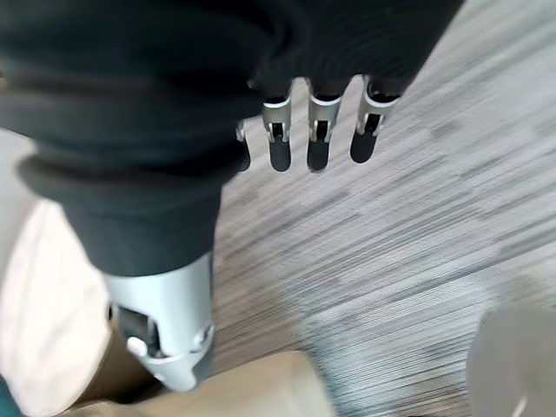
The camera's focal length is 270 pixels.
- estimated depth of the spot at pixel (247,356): 66cm.
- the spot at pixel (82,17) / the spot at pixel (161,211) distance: 3cm.
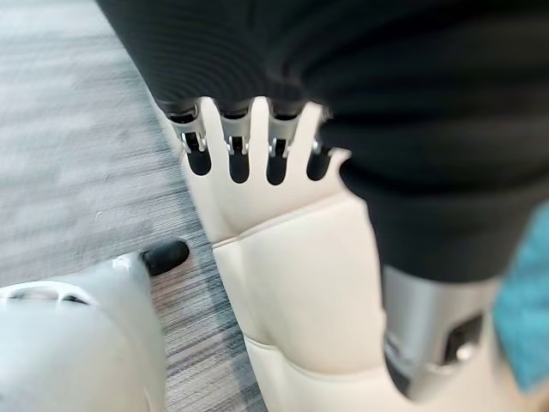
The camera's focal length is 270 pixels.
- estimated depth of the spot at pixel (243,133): 17cm.
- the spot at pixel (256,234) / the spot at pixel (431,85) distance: 31cm.
